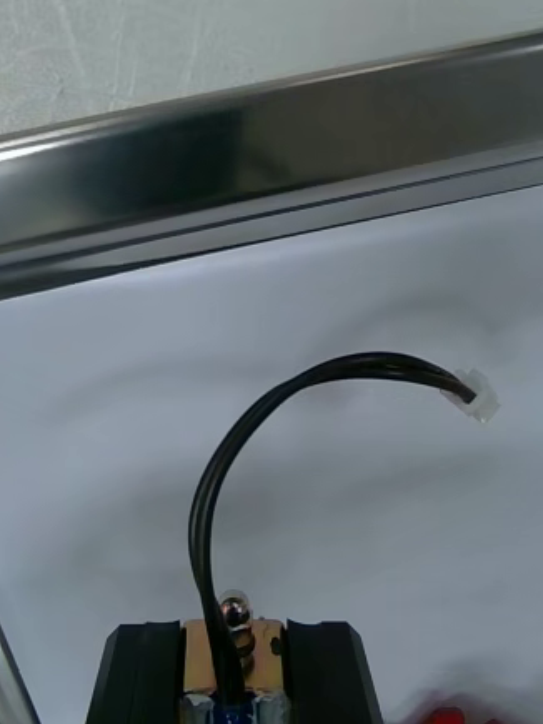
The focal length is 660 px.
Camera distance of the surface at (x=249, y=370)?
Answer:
11.4 centimeters
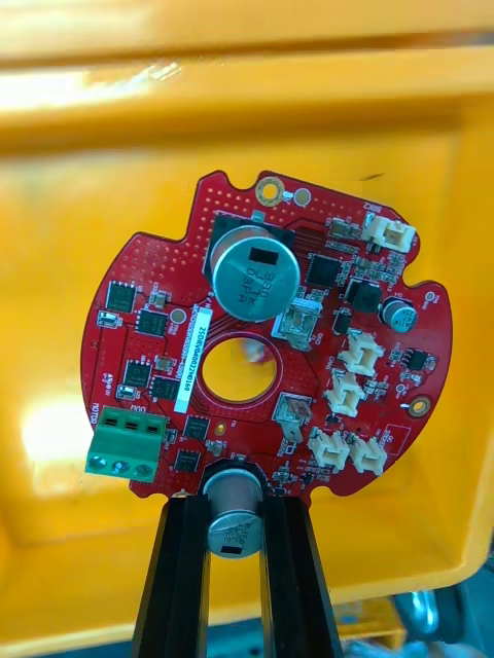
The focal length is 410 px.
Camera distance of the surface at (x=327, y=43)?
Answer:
13.6 centimeters
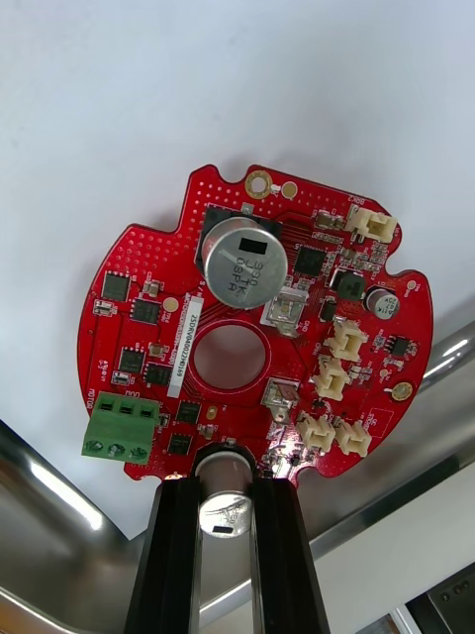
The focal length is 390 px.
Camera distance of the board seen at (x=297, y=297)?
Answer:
9.9 centimeters
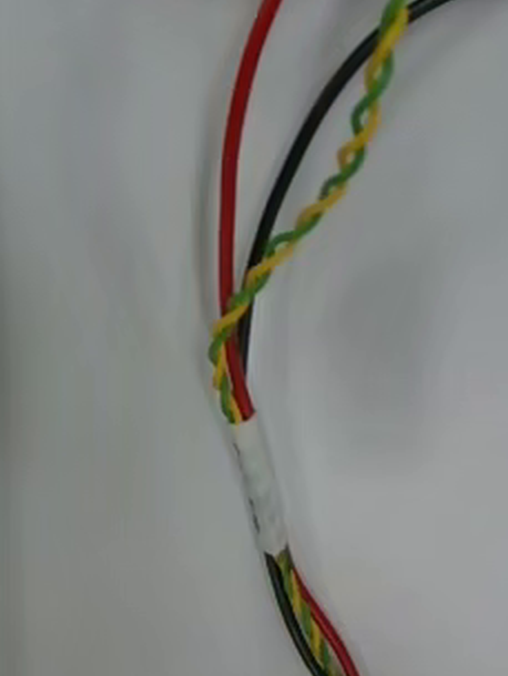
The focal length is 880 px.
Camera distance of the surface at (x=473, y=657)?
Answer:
14.4 centimeters
